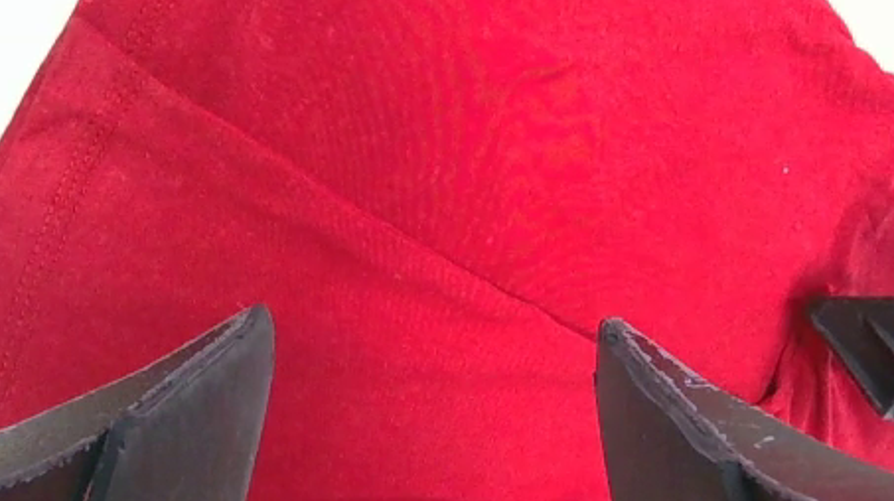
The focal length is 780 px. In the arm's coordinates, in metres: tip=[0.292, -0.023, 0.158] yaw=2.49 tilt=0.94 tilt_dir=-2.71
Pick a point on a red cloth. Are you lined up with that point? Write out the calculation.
Red cloth: pixel (429, 68)
Going straight down, the gripper lands at: (226, 261)
Gap right in the image: about 0.080 m
Gap up in the image: about 0.072 m
Image right, in the arm's axes = (cos(yaw), sin(yaw)) = (cos(2.49), sin(2.49)) = (-0.795, 0.606)
Image up, in the arm's axes = (-sin(yaw), cos(yaw)) = (-0.606, -0.795)
Move = gap right * image right + gap up * image up = 0.080 * (-0.795, 0.606) + 0.072 * (-0.606, -0.795) = (-0.107, -0.009) m
Goal = tip + move = (0.292, -0.023) + (-0.107, -0.009) = (0.185, -0.032) m
Length of the move = sqrt((-0.107)^2 + (-0.009)^2) = 0.107 m
Lined up (within 0.02 m)? 0.107 >= 0.02, so no
